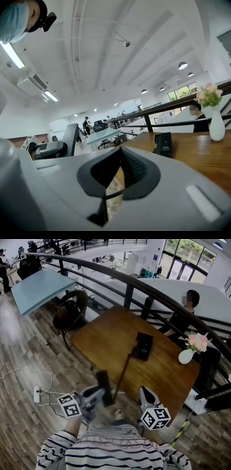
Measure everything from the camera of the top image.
### camera to pixel (181, 101) distance pls
Answer in a sentence.
The range from the camera to pixel (181, 101) is 0.5 m.

### camera to the handset at pixel (164, 145) distance pls
Answer in a sentence.
The range from the camera to the handset at pixel (164, 145) is 0.4 m.

### camera to pixel (98, 112) distance pls
Answer in a sentence.
The range from the camera to pixel (98, 112) is 5.7 m.

### camera to pixel (64, 71) distance pls
Answer in a sentence.
The range from the camera to pixel (64, 71) is 2.5 m.

### camera to pixel (123, 89) distance pls
Answer in a sentence.
The range from the camera to pixel (123, 89) is 5.6 m.

### camera to pixel (171, 117) distance pls
Answer in a sentence.
The range from the camera to pixel (171, 117) is 6.2 m.

### Let me know the depth of pixel (95, 65). Answer in a sentence.
The image puts pixel (95, 65) at a depth of 3.0 m.

### Along the viewing direction, how far away is pixel (86, 88)? Answer in a sentence.
Pixel (86, 88) appears at a camera distance of 4.6 m.

